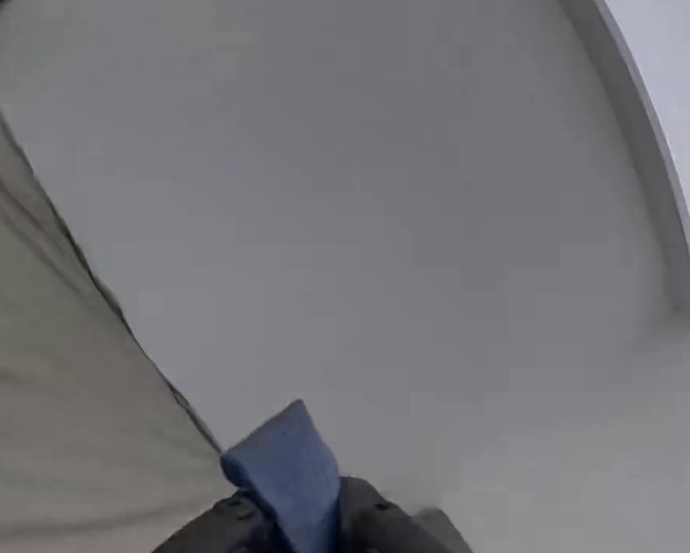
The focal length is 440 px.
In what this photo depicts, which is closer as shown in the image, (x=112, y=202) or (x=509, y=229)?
(x=112, y=202)

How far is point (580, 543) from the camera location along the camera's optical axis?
105.9 centimetres

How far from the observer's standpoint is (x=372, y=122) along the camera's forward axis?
1251 mm

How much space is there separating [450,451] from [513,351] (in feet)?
1.376

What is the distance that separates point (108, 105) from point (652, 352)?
2.203m

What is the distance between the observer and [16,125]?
1013mm

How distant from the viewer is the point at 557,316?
4.896 ft

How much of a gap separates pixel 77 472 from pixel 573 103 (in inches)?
71.18

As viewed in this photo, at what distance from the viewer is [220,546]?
0.249 ft

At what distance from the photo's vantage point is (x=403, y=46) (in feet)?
4.068

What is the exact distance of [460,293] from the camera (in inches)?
54.65

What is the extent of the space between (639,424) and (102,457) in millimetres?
1673

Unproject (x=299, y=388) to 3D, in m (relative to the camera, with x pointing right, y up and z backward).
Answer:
(-0.138, -0.342, -1.314)

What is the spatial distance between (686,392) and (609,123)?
105.1cm

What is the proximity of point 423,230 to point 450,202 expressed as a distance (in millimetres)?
125

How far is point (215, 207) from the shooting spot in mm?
1188

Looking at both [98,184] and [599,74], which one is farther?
[599,74]

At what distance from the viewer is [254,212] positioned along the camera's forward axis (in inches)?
47.77

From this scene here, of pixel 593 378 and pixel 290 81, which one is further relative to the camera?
pixel 593 378

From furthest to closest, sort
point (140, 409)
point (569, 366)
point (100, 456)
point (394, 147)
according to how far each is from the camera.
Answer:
point (569, 366) > point (394, 147) > point (140, 409) > point (100, 456)

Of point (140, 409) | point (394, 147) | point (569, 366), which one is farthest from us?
point (569, 366)

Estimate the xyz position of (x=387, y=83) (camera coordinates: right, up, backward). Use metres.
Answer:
(0.134, 0.580, -1.245)

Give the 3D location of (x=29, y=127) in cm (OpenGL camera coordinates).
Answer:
(-91.7, 45.2, -102.4)
